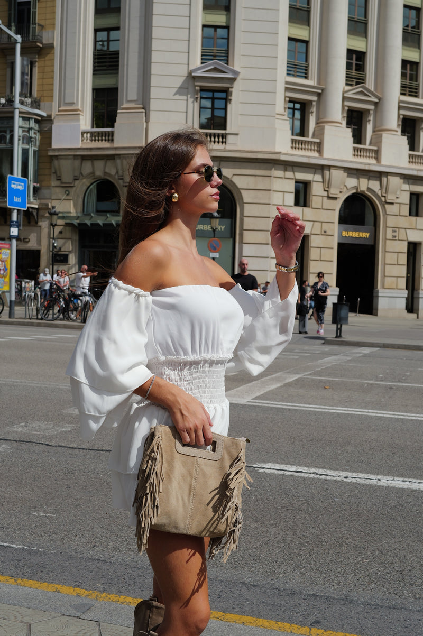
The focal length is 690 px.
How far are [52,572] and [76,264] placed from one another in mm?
29701

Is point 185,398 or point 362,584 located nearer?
point 185,398

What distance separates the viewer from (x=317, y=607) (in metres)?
3.33

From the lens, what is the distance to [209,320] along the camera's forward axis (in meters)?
2.29

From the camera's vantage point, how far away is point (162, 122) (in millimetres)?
30766

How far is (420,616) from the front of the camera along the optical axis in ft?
10.7

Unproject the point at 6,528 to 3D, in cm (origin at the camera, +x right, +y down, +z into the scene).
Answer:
(-129, 132, 429)

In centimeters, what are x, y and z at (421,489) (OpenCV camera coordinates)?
(160, 131, 522)

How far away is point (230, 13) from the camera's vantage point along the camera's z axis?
30812mm

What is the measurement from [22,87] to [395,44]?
59.4 ft

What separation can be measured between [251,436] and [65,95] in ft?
94.4

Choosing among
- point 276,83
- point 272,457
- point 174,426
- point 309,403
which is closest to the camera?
point 174,426

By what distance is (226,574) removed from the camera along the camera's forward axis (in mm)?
3727

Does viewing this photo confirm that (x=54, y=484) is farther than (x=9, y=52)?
No

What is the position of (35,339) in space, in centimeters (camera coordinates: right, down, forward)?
(-415, 51, 1619)

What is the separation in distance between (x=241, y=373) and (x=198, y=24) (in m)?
23.8

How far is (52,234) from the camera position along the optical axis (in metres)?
32.0

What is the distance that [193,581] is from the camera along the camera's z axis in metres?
2.13

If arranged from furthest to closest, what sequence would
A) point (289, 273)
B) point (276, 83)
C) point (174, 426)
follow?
1. point (276, 83)
2. point (289, 273)
3. point (174, 426)

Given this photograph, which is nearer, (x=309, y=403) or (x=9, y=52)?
(x=309, y=403)

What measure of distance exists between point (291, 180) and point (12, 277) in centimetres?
1412

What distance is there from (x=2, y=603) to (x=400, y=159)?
33399 millimetres

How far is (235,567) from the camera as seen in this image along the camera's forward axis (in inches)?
151
